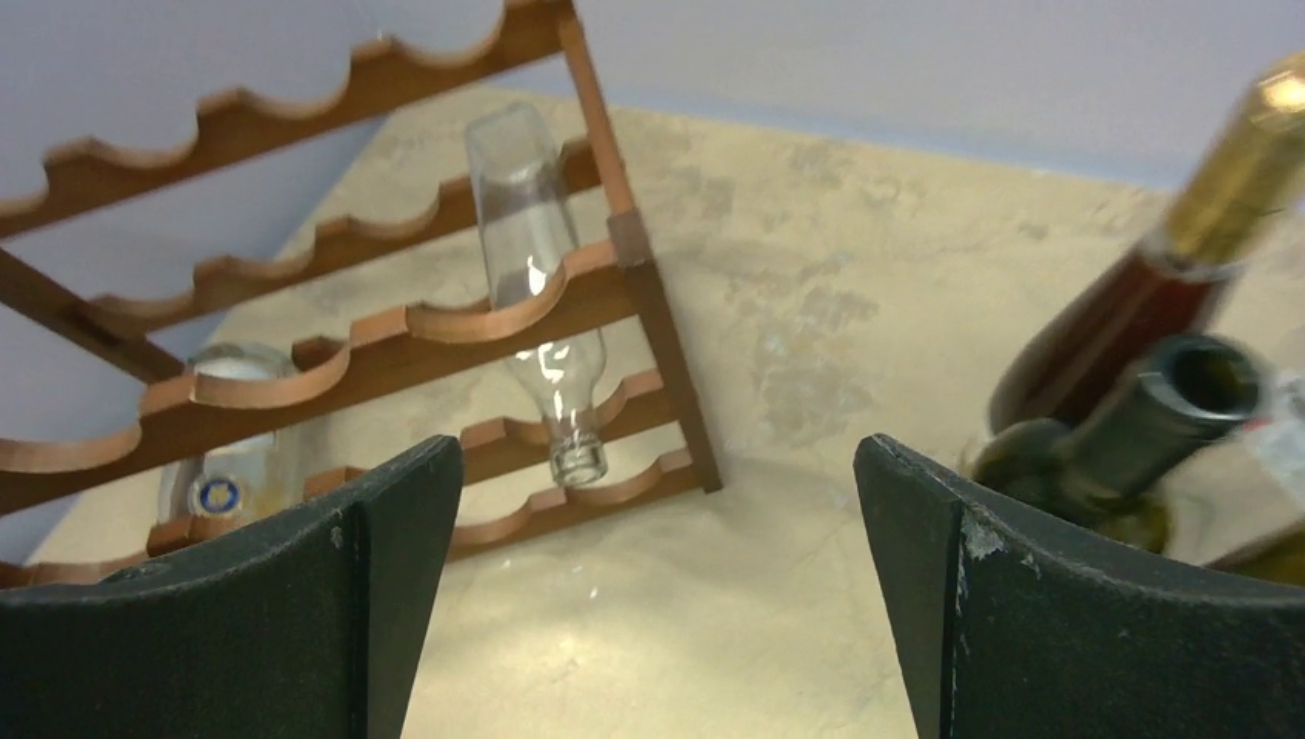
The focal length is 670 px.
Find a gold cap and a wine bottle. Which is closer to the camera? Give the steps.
Gold cap: pixel (1248, 180), depth ≈ 19.7 cm
Wine bottle: pixel (1158, 293), depth ≈ 24.4 cm
Compare the depths: 19.7 < 24.4
Answer: gold cap
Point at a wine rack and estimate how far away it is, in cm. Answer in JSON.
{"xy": [419, 342], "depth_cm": 27.9}
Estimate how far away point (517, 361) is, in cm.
36.1
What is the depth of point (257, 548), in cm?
8.4
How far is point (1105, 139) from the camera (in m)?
0.544
